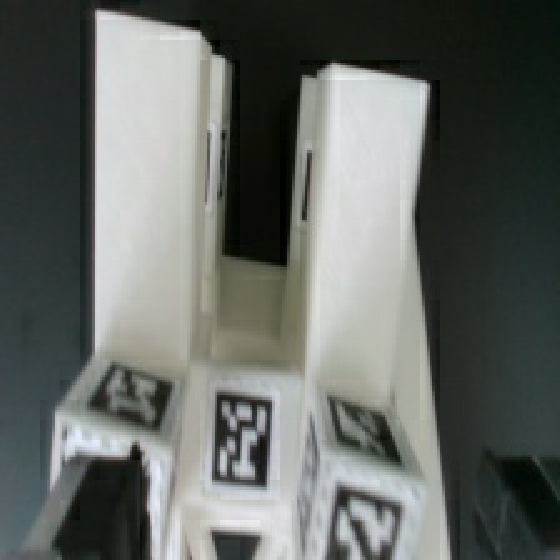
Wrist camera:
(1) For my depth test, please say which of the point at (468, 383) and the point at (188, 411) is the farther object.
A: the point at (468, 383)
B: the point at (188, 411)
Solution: A
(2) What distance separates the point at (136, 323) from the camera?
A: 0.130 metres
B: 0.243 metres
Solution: A
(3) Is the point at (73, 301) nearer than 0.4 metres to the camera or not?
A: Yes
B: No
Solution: A
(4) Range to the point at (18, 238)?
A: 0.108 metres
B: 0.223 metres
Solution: B
